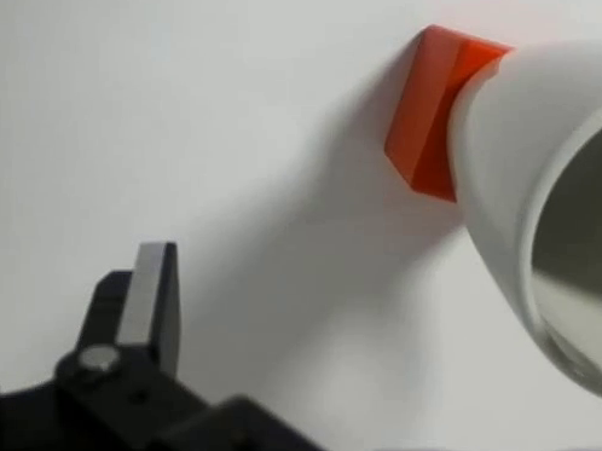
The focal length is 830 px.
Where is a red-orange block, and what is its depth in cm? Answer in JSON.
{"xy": [455, 55], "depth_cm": 25.1}
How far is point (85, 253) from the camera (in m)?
0.318
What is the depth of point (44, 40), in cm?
29.5
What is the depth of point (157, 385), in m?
0.109
